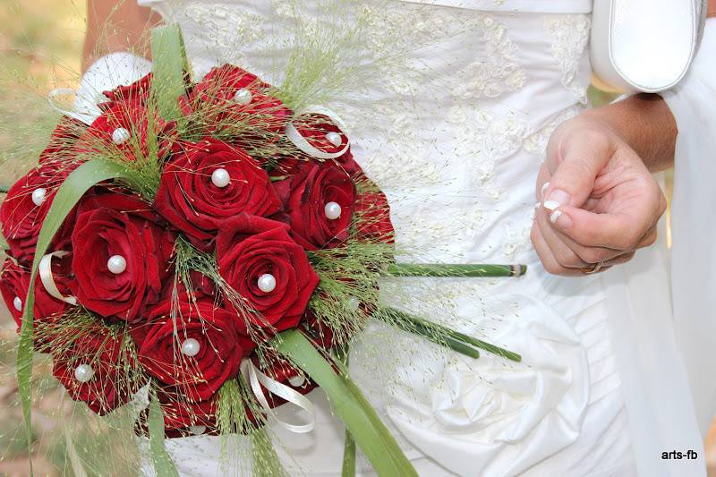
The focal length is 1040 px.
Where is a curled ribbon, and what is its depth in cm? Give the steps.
Pixel: (280, 393)
Opposite edges: (241, 364), (313, 427)
Apparent size = √((313 − 241)² + (427 − 364)²) = 96 px
Physical size ≈ 5.1 cm
Depth = focal length × physical size / apparent size = 1040 × 5.1 / 96 = 55.2 cm
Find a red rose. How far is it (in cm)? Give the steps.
Pixel: (126, 253)
Opposite edges: (115, 193), (123, 319)
Apparent size = √((123 − 115)² + (319 − 193)²) = 126 px
Physical size ≈ 6.3 cm
Depth = focal length × physical size / apparent size = 1040 × 6.3 / 126 = 52.0 cm
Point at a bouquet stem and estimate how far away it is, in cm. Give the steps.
Pixel: (456, 270)
Opposite edges: (386, 270), (525, 270)
Apparent size = 525 − 386 = 139 px
Physical size ≈ 8.2 cm
Depth = focal length × physical size / apparent size = 1040 × 8.2 / 139 = 61.4 cm
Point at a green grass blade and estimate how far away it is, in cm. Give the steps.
Pixel: (44, 241)
Opposite edges: (30, 472), (87, 163)
Apparent size = √((87 − 30)² + (472 − 163)²) = 314 px
Physical size ≈ 15.3 cm
Depth = focal length × physical size / apparent size = 1040 × 15.3 / 314 = 50.7 cm
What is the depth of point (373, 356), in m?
0.577
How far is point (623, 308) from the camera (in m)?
0.736
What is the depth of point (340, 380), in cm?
53.9
